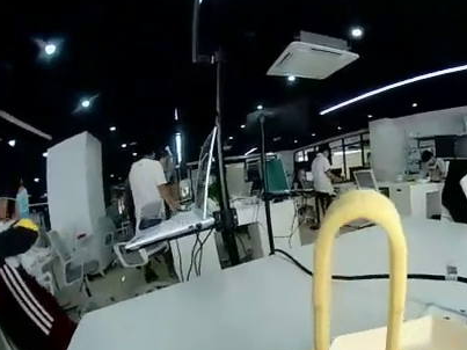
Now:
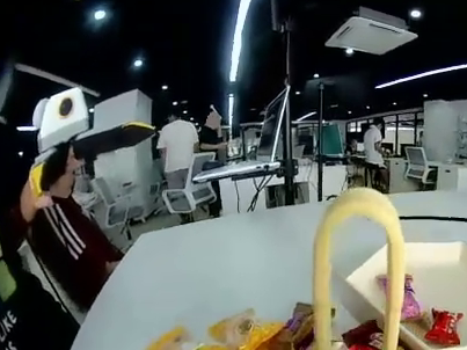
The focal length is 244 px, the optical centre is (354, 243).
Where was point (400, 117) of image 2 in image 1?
[346, 141]
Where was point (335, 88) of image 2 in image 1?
[277, 119]
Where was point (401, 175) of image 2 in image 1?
hidden
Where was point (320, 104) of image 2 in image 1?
[261, 139]
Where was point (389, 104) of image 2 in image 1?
[334, 129]
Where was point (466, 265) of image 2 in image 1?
[441, 343]
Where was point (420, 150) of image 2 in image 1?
[368, 172]
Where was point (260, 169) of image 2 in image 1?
[192, 229]
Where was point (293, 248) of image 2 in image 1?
[230, 340]
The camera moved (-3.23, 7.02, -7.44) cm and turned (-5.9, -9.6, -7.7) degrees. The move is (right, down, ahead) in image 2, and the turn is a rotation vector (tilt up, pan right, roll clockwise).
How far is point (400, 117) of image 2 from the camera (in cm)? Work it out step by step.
Match in image 1: (346, 141)
Lens distortion: too large to triangulate
Depth ≈ 518.5 cm
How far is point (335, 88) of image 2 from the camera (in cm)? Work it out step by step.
Match in image 1: (277, 119)
Lens distortion: too large to triangulate
Depth ≈ 171.5 cm
